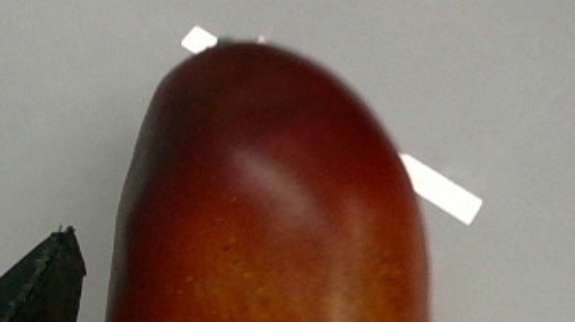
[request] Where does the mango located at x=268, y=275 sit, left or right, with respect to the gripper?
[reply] Left.
